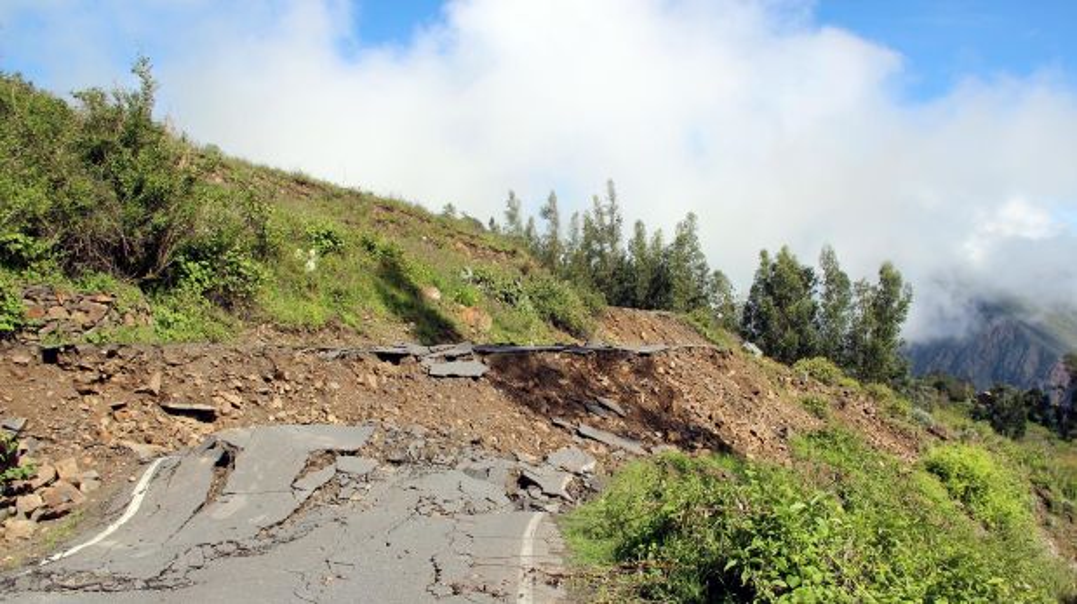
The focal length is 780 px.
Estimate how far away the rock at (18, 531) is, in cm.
768.4
